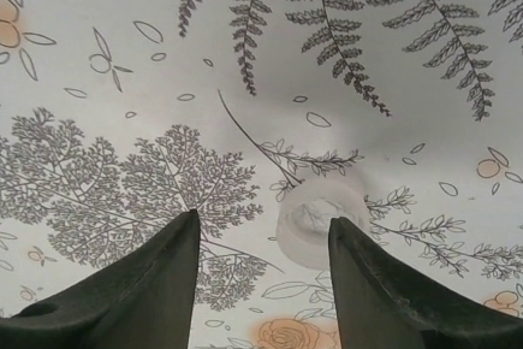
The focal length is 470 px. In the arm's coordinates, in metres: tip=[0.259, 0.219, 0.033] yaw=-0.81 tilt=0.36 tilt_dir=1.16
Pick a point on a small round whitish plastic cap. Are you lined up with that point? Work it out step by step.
Small round whitish plastic cap: at (332, 195)
Going straight down, the gripper lands at: (274, 183)
Error right in the image ≈ 0.021 m
Error up in the image ≈ -0.004 m
Image right, in the arm's axes = (cos(yaw), sin(yaw)) = (cos(-0.81), sin(-0.81)) = (0.689, -0.724)
Image up, in the arm's axes = (-sin(yaw), cos(yaw)) = (0.724, 0.689)
Move = error right × image right + error up × image up = 0.021 × (0.689, -0.724) + (-0.004) × (0.724, 0.689) = (0.012, -0.018) m
Target = tip + move = (0.259, 0.219) + (0.012, -0.018) = (0.271, 0.201) m
Length of the move = √(0.012² + (-0.018)²) = 0.022 m
Lined up (within 0.02 m)? 0.022 ≥ 0.02, so no
